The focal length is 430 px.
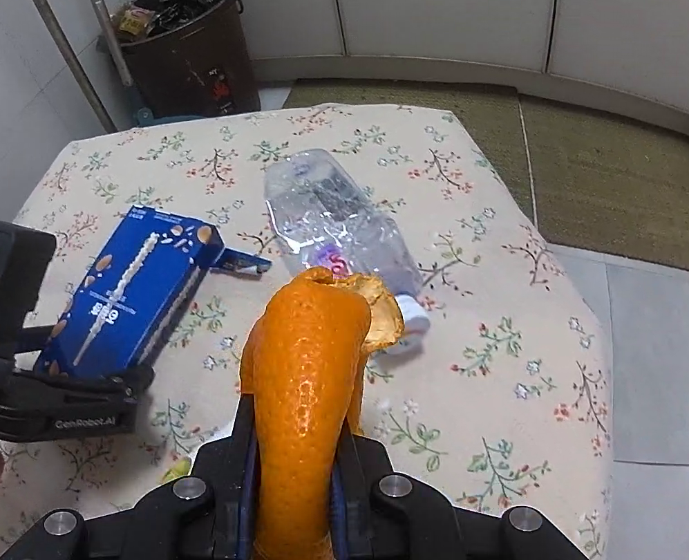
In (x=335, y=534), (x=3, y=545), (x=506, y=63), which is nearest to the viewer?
(x=335, y=534)

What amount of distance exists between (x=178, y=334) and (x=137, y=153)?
0.728 ft

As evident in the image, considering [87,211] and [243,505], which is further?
[87,211]

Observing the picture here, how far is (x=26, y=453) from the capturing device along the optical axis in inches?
9.13

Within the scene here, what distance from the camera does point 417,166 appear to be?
34.1 centimetres

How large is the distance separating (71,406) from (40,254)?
7.5 centimetres

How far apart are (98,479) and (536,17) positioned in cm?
86.7

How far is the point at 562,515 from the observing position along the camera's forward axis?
189mm

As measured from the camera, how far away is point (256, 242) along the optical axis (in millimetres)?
310

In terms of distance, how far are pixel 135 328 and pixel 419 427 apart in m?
0.19

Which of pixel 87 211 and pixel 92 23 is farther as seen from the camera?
pixel 92 23

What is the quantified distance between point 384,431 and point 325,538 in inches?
5.88

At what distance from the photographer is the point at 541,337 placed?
249 mm

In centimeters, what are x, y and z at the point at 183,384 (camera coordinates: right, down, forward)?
(-10.3, 6.7, 25.6)

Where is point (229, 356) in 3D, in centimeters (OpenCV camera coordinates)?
(-7.3, 4.9, 26.4)

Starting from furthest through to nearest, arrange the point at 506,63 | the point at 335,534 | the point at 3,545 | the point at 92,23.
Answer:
the point at 506,63 > the point at 92,23 > the point at 3,545 > the point at 335,534

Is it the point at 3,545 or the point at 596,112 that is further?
the point at 596,112

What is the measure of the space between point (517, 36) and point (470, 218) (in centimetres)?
56.8

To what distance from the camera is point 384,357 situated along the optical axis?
0.25 metres

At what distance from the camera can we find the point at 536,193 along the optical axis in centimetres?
63.8

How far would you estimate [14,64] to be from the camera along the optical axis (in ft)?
1.41

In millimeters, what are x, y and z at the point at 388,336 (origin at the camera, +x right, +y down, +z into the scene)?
(15, 18, 138)

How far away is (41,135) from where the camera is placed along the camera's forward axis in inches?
20.34
